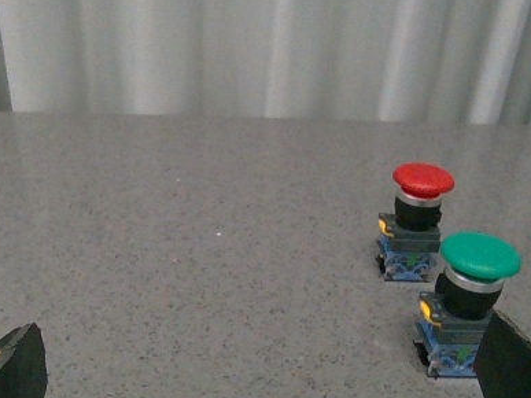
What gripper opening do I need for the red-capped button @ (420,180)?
36 millimeters
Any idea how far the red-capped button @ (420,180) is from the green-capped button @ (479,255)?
91 millimeters
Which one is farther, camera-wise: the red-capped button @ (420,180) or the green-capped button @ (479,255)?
The red-capped button
